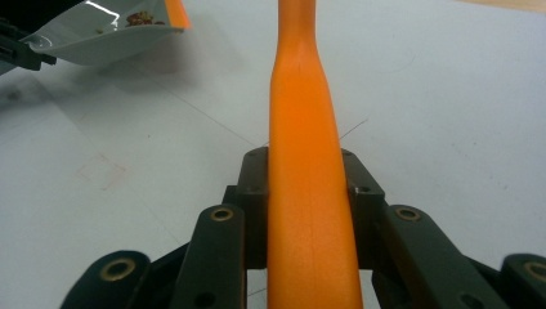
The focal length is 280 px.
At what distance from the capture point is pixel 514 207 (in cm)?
16.8

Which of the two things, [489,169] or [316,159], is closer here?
[316,159]

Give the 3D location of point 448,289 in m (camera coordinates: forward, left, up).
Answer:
(0.048, -0.030, -0.023)

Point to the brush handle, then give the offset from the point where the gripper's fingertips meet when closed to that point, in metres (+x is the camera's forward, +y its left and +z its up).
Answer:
[303, 129], offset (-0.021, -0.001, 0.015)

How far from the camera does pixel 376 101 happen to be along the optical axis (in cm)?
24.4

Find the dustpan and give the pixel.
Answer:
(90, 32)

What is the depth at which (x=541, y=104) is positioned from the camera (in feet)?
0.69

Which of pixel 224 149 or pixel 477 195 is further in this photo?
pixel 224 149

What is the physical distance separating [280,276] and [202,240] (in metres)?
0.02

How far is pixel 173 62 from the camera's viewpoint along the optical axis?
0.34m

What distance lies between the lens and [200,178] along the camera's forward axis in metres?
0.22

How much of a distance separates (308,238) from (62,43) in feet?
1.23

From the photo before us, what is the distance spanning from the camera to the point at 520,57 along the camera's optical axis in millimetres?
247

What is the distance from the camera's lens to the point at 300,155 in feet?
0.28

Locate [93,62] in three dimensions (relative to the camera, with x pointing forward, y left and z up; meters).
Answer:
(0.297, 0.192, 0.098)

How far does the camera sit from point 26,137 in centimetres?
29.2

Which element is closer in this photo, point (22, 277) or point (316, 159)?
point (316, 159)

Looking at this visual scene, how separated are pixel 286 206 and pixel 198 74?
27.3 centimetres

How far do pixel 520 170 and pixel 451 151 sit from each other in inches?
1.60
